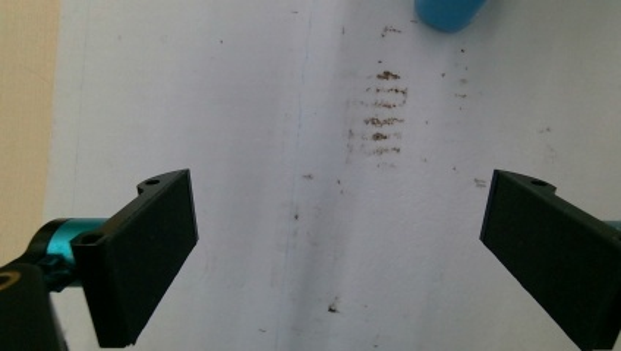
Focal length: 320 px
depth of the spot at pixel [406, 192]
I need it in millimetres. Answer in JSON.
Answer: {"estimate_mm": 233}
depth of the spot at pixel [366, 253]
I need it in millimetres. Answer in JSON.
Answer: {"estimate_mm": 236}
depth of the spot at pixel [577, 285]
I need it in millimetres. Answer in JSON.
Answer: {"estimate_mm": 67}
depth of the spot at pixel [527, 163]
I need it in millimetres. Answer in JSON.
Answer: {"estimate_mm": 225}
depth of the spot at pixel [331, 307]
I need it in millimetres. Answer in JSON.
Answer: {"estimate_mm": 239}
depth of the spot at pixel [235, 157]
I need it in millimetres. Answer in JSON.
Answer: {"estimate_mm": 243}
